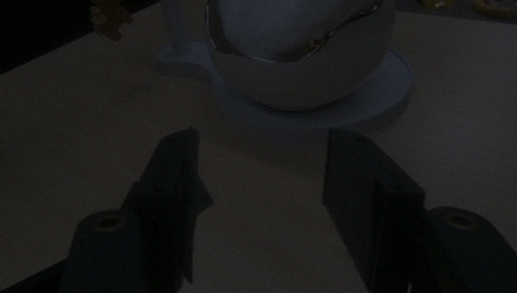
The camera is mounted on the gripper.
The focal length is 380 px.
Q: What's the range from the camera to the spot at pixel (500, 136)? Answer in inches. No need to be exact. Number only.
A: 11
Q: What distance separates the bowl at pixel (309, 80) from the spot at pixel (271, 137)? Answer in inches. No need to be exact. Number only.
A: 2
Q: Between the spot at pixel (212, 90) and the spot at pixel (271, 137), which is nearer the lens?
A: spot at pixel (271, 137)
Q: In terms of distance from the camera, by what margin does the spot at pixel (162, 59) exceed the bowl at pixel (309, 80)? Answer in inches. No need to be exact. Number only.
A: 6
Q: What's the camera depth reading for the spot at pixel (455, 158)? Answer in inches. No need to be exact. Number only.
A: 10
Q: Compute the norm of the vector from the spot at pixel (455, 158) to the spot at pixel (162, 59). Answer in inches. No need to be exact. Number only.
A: 11
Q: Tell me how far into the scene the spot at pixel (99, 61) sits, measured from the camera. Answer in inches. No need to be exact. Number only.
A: 17
